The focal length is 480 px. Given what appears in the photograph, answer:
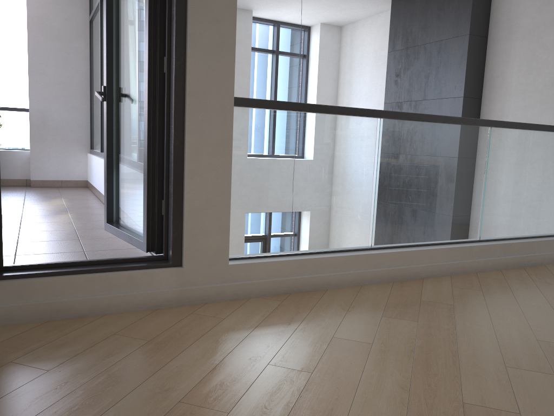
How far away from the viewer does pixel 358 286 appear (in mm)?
2994

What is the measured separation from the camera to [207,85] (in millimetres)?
2419

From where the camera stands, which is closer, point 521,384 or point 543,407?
point 543,407

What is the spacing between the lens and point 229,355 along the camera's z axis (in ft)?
6.40

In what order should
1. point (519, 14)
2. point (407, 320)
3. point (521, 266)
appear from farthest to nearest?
1. point (519, 14)
2. point (521, 266)
3. point (407, 320)

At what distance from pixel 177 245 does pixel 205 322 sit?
0.45 metres

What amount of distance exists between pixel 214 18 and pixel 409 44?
494cm

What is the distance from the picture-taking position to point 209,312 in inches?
95.8

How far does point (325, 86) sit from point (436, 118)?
5.69 m

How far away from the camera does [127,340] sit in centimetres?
205

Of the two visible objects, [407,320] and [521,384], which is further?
[407,320]

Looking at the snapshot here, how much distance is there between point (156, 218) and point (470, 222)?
2.28 metres

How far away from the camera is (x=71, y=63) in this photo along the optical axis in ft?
22.3

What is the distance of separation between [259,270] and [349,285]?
24.6 inches

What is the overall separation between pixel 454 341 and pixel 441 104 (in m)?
4.58

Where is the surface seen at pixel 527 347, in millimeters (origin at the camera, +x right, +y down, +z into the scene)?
(1131, 630, 2168)

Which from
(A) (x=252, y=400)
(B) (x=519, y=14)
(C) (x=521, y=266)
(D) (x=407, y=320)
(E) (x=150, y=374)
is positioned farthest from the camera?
(B) (x=519, y=14)

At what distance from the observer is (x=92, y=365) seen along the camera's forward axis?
182 cm

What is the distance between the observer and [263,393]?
1.67 m

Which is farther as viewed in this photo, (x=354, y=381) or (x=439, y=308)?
(x=439, y=308)

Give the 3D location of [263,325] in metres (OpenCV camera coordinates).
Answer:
(-0.06, 0.56, 2.29)

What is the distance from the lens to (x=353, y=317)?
2.45 metres

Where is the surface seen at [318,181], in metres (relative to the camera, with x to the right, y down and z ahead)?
(0.25, -0.16, 2.90)
